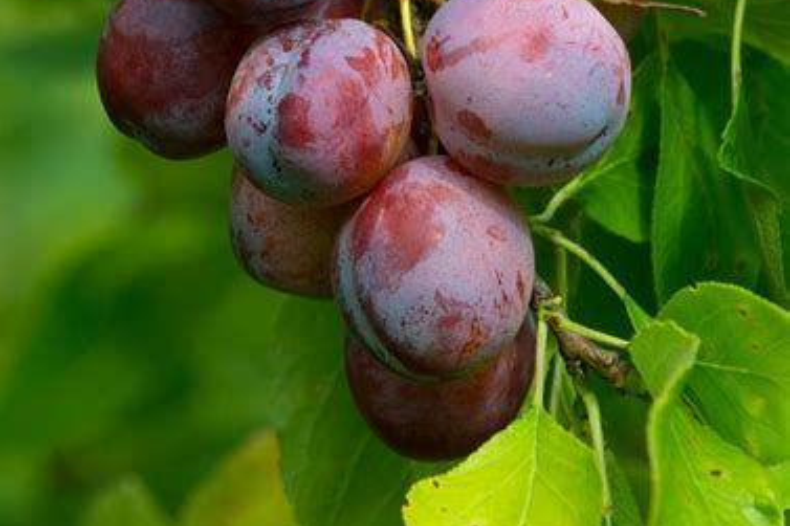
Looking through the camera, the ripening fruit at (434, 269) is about 20.7 in away.
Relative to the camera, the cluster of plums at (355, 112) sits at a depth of 20.7 in.
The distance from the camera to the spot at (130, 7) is 22.5 in.
